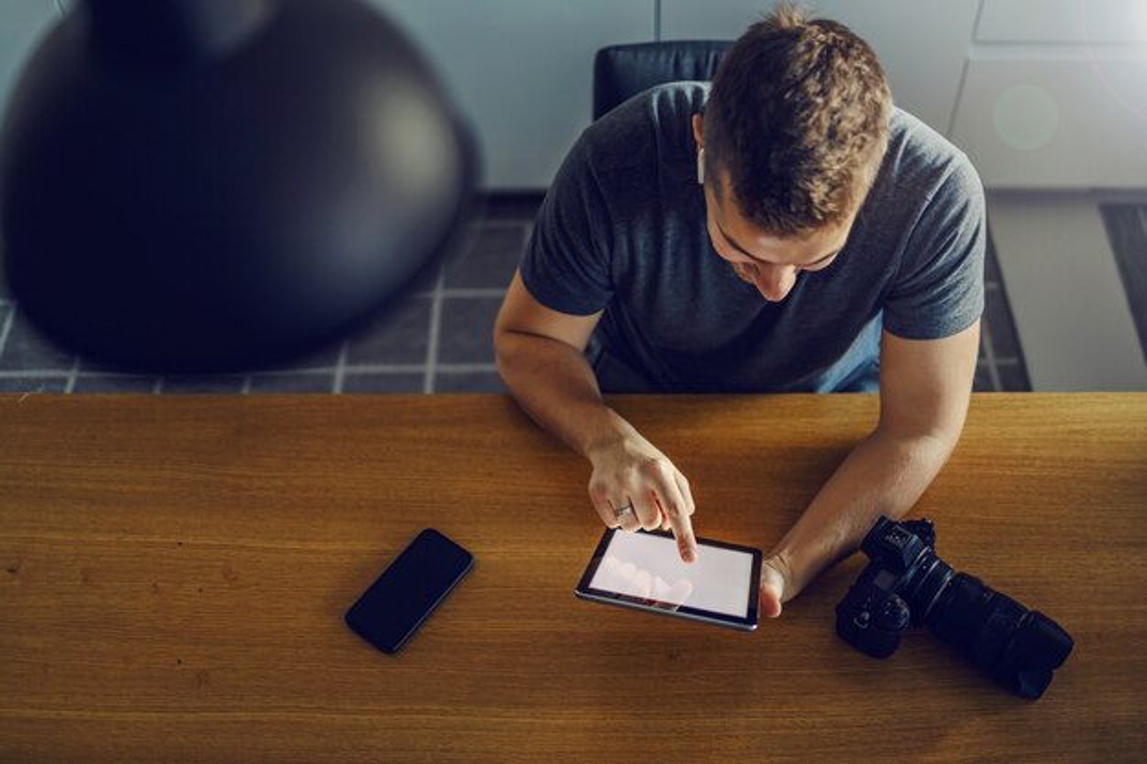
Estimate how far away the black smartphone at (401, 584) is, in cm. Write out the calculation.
Edges: (453, 540), (363, 641)
Physical size parallel to the image plane ≈ 14.3 cm
Size in pixels = √((453 - 363)² + (641 - 540)²) = 135 px
Focal length ≈ 1100 px
Depth = focal length × physical size / size in pixels = 1100 × 14.3 / 135 = 116.5 cm
